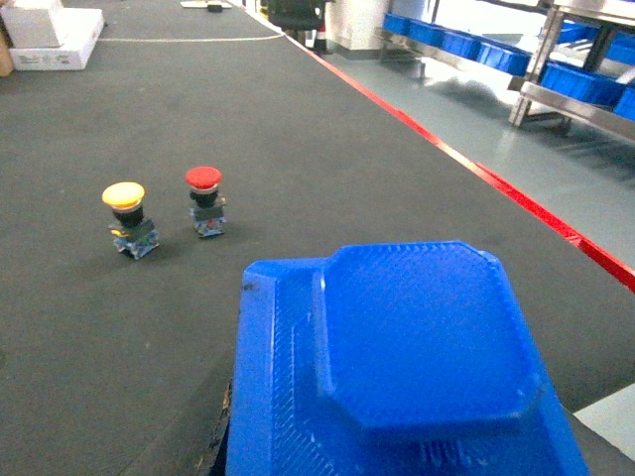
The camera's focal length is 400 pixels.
[request] To grasp the yellow-capped button located at 122,195, what opening width is needed?
[reply] About 1.5 inches
[request] Which has the larger distance to the camera, the blue bin located at 402,357 or the red-capped button located at 203,178?
[reply] The red-capped button
[request] What is the distance between the camera and the yellow-capped button located at 122,195?
[reply] About 15.7 inches
